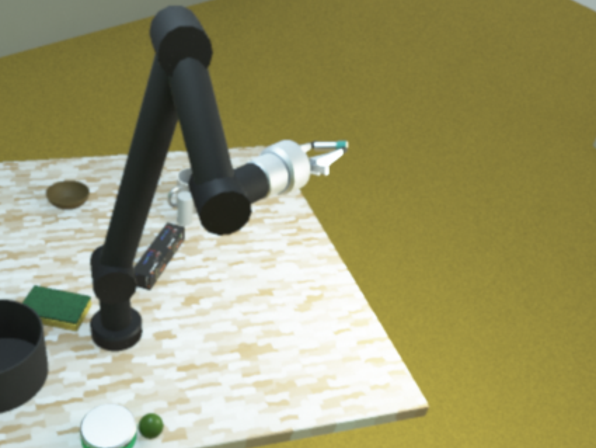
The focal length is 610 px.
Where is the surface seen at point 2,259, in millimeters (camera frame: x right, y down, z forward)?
(-607, 70, 1188)

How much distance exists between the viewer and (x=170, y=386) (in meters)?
0.996

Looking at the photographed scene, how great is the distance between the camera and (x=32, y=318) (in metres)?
0.973

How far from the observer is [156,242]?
1246 mm

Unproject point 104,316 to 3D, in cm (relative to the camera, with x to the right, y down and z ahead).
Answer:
(-33.6, 16.0, 101.6)

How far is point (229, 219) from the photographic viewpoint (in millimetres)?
794

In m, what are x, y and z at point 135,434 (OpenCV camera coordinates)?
(-0.248, 0.320, 0.885)

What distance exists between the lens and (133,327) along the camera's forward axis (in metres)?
1.045

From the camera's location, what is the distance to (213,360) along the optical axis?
1.059m

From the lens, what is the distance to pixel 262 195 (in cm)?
84.9

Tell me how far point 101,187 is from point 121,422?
71.1 cm

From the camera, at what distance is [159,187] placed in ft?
4.845

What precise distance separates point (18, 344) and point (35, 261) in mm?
233

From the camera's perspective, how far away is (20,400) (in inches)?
35.86
